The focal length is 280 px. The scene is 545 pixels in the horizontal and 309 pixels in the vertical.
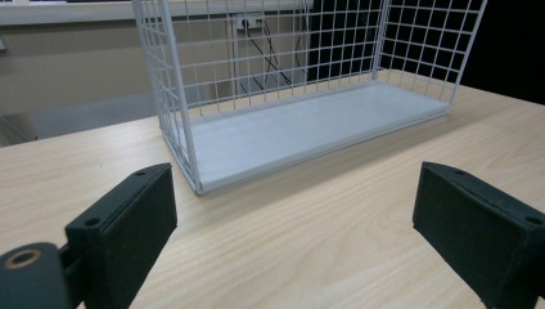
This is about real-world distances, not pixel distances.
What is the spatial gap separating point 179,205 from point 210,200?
2.7 cm

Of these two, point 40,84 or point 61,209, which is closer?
point 61,209

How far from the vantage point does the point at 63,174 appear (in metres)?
0.29

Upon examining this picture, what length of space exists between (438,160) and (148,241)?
1.061 feet

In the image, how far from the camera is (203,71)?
5.090ft

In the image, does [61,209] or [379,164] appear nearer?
[61,209]

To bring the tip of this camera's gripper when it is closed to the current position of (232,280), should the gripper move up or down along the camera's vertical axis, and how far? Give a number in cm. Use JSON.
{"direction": "down", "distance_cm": 7.5}

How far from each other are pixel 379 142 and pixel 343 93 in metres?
0.15

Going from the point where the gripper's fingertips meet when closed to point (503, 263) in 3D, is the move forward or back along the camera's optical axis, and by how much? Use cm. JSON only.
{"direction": "back", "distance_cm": 4.8}

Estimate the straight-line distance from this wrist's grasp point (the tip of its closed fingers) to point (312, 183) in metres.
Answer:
0.17

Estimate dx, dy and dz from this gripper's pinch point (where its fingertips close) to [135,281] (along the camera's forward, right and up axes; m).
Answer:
(-0.041, -0.045, -0.026)

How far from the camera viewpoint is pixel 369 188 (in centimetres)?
26.8

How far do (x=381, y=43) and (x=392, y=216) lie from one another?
38.2 cm

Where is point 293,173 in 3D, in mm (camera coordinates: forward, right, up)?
(290, 22, -19)

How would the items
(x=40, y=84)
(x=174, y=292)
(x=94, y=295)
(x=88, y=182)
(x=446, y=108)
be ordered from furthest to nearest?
(x=40, y=84) → (x=446, y=108) → (x=88, y=182) → (x=174, y=292) → (x=94, y=295)

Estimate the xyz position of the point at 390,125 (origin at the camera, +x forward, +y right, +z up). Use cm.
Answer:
(36.0, 15.2, 3.8)

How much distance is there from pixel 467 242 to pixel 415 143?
299 millimetres

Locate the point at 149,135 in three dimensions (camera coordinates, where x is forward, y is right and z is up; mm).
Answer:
(361, -159, 24)

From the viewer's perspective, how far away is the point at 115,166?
0.983 feet

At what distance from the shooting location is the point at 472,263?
74 mm

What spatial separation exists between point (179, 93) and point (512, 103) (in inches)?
21.34

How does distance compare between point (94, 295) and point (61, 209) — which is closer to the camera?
point (94, 295)

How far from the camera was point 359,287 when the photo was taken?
17.9 cm

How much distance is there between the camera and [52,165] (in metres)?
0.30

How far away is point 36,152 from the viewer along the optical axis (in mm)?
330

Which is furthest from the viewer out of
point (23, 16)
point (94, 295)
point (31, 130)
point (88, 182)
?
point (31, 130)

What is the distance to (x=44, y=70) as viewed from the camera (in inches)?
46.76
